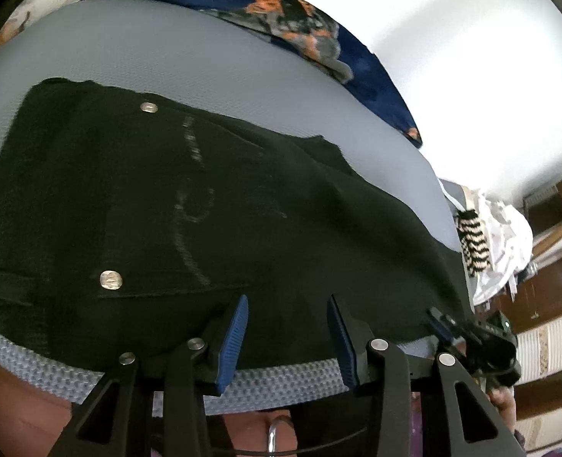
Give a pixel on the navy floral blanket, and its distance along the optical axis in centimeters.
x=323, y=43, 38.7 centimeters
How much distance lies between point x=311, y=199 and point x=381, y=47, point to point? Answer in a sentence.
Point x=381, y=47 lies at a distance from point x=311, y=199 of about 56.9 centimeters.
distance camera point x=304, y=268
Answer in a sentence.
Looking through the camera, point x=304, y=268 is about 18.6 centimeters away.
